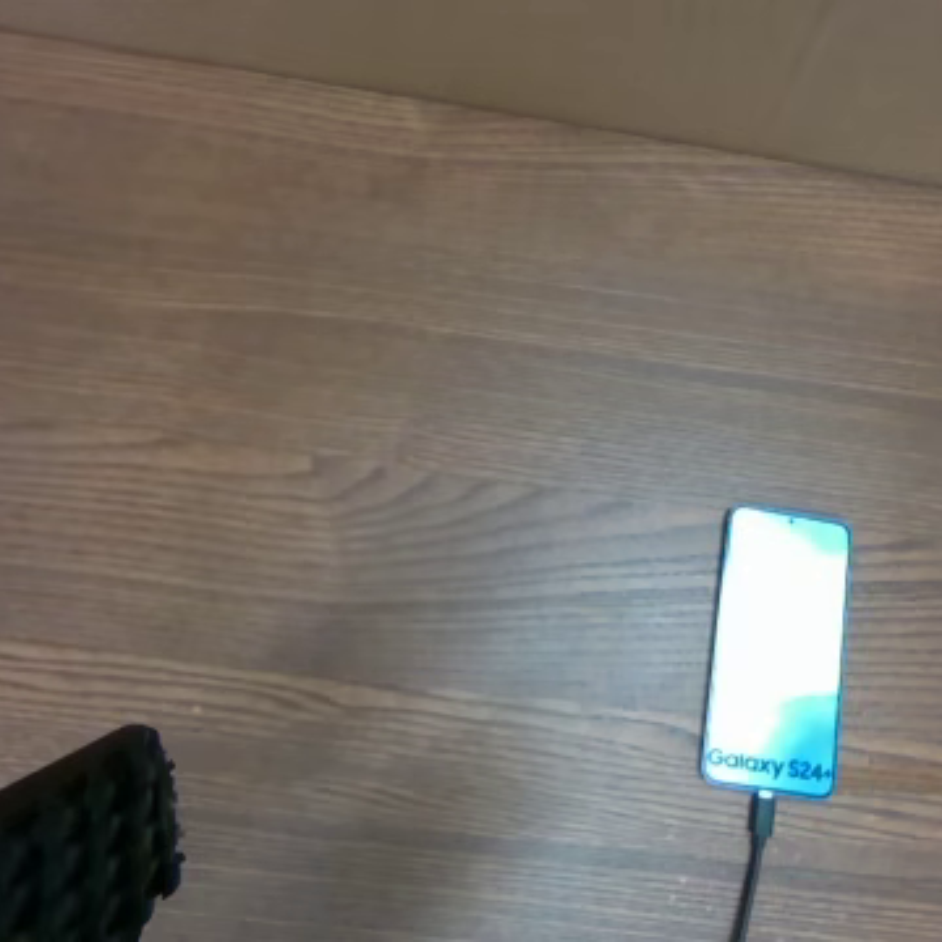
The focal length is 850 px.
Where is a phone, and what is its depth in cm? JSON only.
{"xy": [781, 603], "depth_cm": 49.4}
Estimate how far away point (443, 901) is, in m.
0.438
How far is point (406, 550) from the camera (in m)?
0.485
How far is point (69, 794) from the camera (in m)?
0.074
